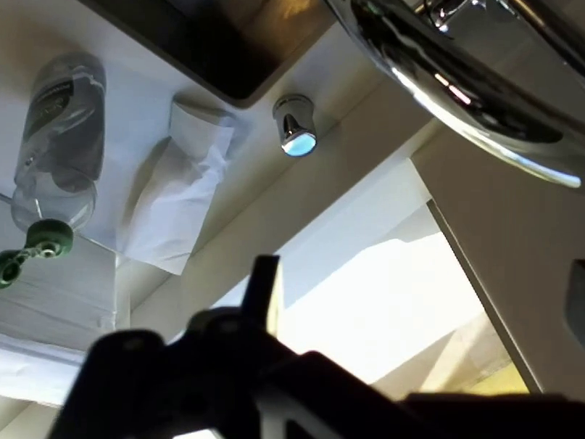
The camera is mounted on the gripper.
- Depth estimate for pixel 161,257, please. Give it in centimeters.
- Estimated at 68.6 cm.
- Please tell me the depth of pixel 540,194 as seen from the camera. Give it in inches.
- I'd estimate 17.5 in.
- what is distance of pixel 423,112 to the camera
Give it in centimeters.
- The depth is 54.7 cm.
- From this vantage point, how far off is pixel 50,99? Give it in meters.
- That's 0.470 m.
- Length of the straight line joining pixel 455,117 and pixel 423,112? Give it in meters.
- Roughly 0.330 m in a straight line.
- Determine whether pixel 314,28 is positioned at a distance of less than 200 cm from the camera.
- Yes.
